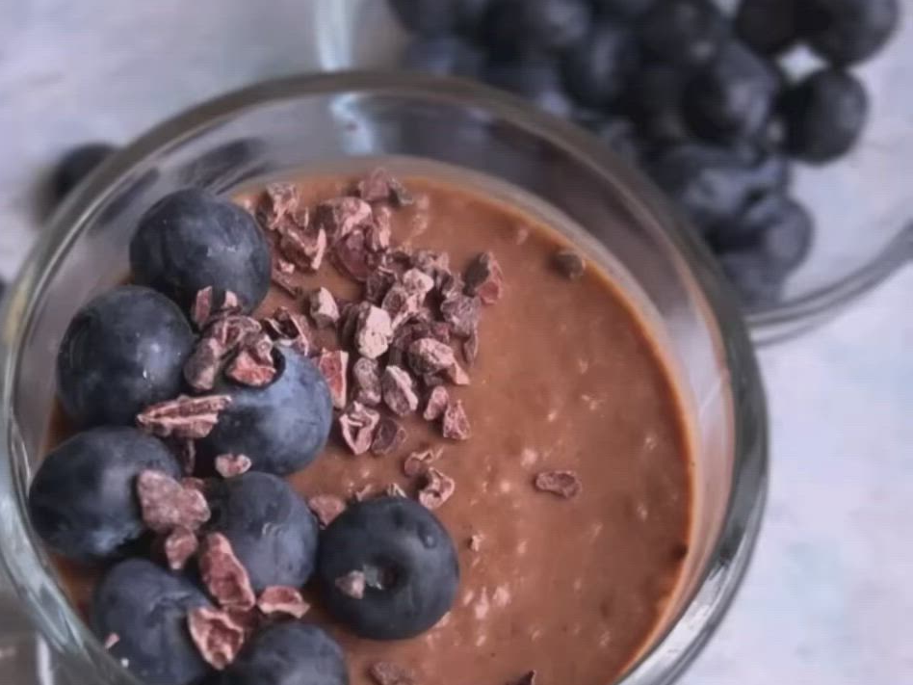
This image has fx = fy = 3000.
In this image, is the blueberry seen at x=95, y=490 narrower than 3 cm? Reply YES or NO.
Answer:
YES.
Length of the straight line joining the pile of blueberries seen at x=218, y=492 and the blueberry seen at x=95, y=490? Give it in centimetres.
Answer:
1.4 cm.
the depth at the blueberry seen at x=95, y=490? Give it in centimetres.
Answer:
32.4 cm.
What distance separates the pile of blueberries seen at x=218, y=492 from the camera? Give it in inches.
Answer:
12.9 in.
